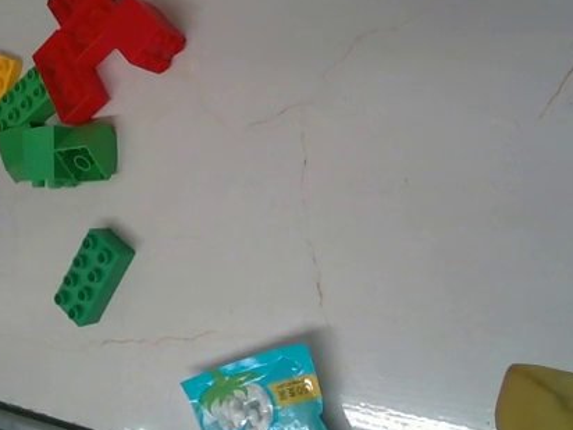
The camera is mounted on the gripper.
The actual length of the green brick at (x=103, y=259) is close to 6.8 centimetres.
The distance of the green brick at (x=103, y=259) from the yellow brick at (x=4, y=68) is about 18.8 centimetres.
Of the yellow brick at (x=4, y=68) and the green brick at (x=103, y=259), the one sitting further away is the yellow brick.
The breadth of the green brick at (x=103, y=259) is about 3.5 centimetres.
